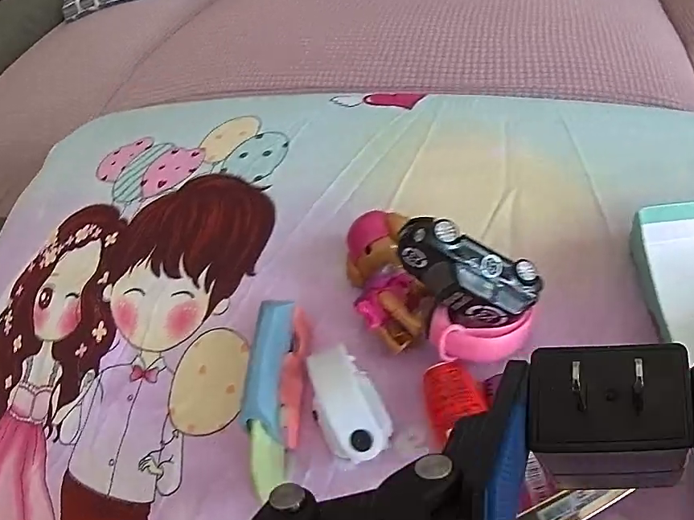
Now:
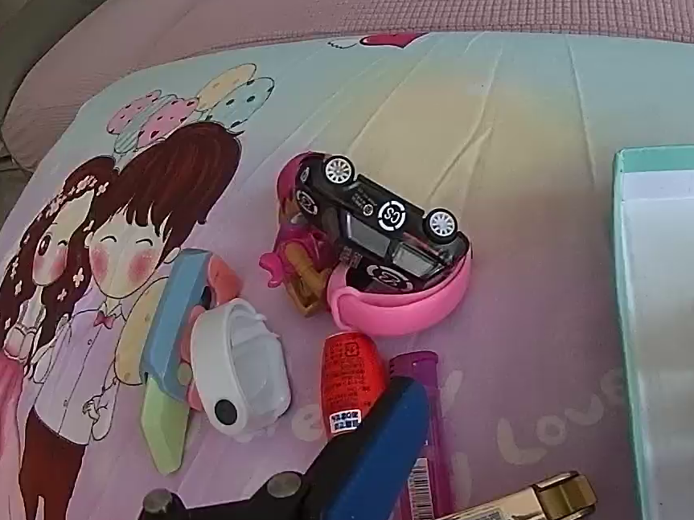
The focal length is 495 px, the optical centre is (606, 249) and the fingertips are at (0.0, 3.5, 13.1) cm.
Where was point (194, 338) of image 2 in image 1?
[315, 380]
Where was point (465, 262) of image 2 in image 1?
[533, 298]
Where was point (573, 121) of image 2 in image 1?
[581, 180]
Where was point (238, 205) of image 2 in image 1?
[289, 257]
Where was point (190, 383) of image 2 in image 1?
[291, 423]
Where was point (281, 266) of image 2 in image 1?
[378, 312]
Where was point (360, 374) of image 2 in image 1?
[468, 394]
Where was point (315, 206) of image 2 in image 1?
[424, 260]
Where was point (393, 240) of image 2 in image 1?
[494, 285]
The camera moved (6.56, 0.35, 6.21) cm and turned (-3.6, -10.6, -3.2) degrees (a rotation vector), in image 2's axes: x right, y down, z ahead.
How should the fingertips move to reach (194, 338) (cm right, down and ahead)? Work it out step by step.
Same point in image 1: (315, 380)
Lens distortion: too large to triangulate
Depth by eye ~ 13.4 cm
Right of the camera ~ -15.3 cm
Down from the camera ~ 3.3 cm
Offset = (right, down, depth) - fingertips = (-15.3, 3.3, 13.4) - (0.0, 3.5, 13.1) = (-15.3, -0.2, 0.3) cm
Between the fingers? no
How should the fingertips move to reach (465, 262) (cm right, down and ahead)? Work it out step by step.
Same point in image 1: (533, 298)
Lens distortion: small
With the camera's turn undone = (533, 298) rotated by (3.6, 10.6, 3.2) degrees = (623, 265)
Shift in x = 623 - 465 = 158 px
Pixels from centre = 623 - 606 = 17 px
Depth = (focal length * move right - pixels from centre * move ahead) / shift = (495 * 6.56 - 17 * 6.21) / 158 = (3247.2 - 105.57) / 158 = 3141.63 / 158 = 19.9 cm
Right of the camera = (x - centre x) * depth / focal length = (465 - 606) * 19.9 / 495 = -5.7 cm
Down from the camera = (y - centre y) * depth / focal length = (262 - 249) * 19.9 / 495 = 0.5 cm
Offset = (right, down, depth) - fingertips = (-5.7, 0.5, 19.9) - (0.0, 3.5, 13.1) = (-5.7, -3.0, 6.8) cm
Between the fingers? no
